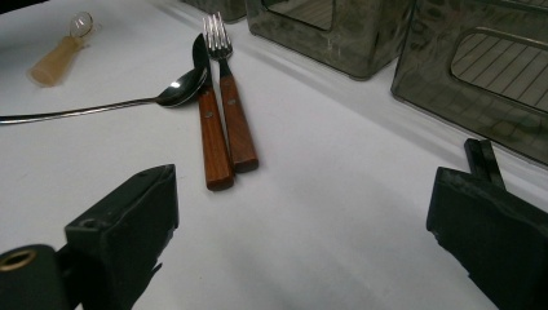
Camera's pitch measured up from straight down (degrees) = 41
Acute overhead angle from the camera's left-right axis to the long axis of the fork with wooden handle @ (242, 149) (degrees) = 75
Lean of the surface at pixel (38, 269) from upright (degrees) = 62
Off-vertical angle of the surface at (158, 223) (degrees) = 0
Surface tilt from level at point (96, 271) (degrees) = 52
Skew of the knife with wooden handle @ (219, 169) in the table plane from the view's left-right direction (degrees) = 75
